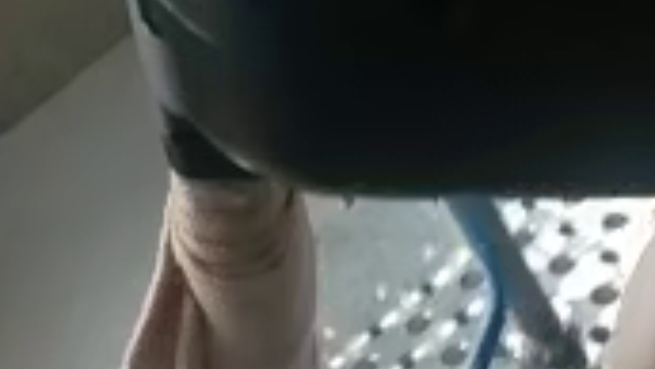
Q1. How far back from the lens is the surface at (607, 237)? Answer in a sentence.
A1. Looking through the camera, the surface at (607, 237) is about 0.314 m away.

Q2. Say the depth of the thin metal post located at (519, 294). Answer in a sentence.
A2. Relative to the camera, the thin metal post located at (519, 294) sits at a depth of 0.283 m.

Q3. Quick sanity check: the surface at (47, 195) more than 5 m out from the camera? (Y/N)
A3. N

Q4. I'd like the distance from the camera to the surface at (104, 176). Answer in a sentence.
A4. The depth at the surface at (104, 176) is 2.056 m.

